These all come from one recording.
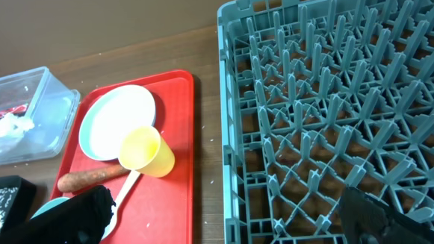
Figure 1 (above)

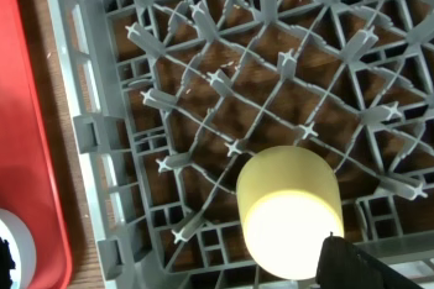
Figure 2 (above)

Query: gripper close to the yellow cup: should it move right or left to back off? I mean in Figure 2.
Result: left
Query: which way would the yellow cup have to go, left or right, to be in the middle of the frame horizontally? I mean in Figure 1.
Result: right
